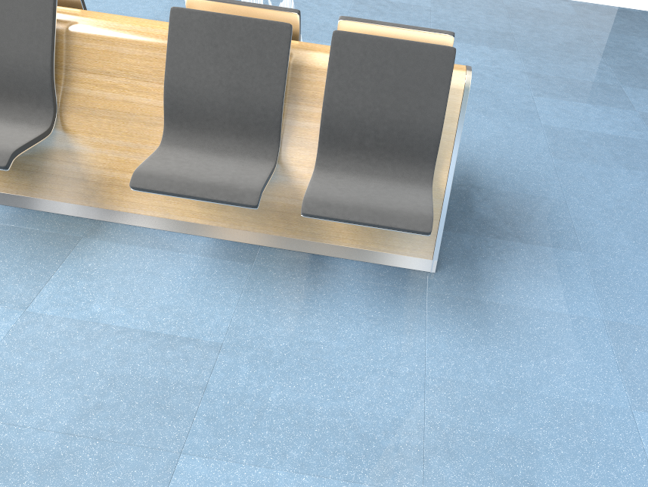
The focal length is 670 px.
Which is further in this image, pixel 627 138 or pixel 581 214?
pixel 627 138

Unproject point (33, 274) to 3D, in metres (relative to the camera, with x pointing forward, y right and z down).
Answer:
(2.65, -1.14, 0.12)

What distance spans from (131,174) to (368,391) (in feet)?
4.67

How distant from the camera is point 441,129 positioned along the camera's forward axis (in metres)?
2.69

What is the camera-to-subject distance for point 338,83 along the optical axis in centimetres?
268

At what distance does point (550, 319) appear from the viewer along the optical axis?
2.71 m

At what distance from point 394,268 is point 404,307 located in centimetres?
26

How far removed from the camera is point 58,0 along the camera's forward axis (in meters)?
2.96

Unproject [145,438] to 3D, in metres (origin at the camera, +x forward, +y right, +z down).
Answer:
(2.06, -0.55, 0.60)

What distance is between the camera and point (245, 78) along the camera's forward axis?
2.71 metres

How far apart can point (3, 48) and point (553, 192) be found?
8.96 feet

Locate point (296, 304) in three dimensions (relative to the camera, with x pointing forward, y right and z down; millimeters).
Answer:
(2647, -107, 239)

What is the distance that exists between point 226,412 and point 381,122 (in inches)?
50.6

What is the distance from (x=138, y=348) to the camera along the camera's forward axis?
7.77 ft

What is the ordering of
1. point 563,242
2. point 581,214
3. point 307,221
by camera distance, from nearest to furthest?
point 307,221, point 563,242, point 581,214

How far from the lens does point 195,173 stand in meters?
2.59

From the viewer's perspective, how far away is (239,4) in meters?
2.83

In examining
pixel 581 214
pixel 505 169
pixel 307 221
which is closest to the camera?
pixel 307 221

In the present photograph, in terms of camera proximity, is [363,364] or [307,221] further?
[307,221]

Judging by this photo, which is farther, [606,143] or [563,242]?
[606,143]

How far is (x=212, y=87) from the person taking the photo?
8.97 feet

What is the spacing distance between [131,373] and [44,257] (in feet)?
2.53

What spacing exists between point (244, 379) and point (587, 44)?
5.00 m
